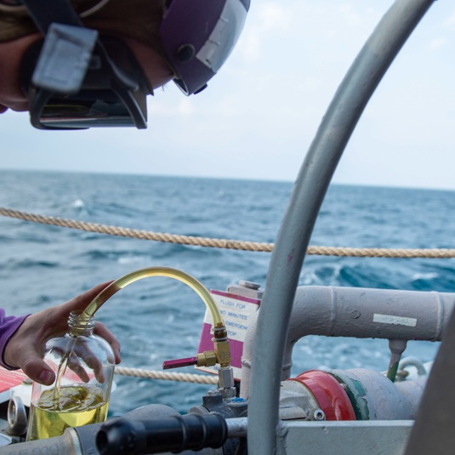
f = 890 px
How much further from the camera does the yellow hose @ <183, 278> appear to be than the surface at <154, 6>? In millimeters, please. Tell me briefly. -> About 325 millimetres.
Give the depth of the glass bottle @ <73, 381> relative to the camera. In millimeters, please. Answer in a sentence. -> I'd estimate 1542 millimetres.
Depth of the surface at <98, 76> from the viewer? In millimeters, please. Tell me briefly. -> Depth: 1040 millimetres.
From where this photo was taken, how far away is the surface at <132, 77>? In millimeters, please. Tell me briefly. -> Roughly 1075 millimetres.
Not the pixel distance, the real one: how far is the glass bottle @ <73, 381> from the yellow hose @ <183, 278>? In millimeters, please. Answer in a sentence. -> It's about 325 millimetres.
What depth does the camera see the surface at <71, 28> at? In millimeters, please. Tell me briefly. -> Roughly 971 millimetres from the viewpoint.
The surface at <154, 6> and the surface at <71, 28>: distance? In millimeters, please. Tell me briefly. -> Just about 114 millimetres.
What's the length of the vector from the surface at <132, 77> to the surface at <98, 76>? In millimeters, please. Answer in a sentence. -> It comes to 50 millimetres.
